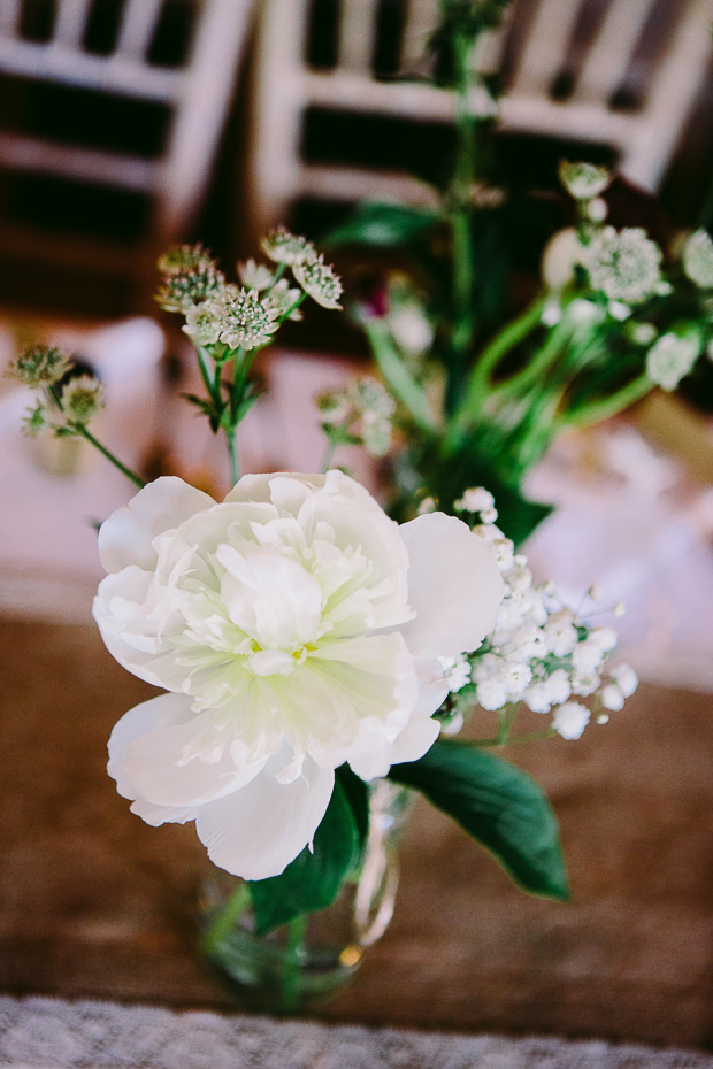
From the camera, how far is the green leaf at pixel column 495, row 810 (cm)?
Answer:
about 39.7 centimeters
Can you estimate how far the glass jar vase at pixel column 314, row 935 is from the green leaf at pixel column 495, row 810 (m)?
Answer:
about 0.128 meters
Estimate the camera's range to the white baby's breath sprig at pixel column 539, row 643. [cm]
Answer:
about 37.8 centimeters
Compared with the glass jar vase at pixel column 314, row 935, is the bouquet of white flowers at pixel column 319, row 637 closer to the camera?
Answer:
yep
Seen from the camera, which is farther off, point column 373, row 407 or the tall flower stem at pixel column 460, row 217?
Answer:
the tall flower stem at pixel column 460, row 217
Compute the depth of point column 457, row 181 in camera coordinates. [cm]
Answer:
about 60.7 centimeters
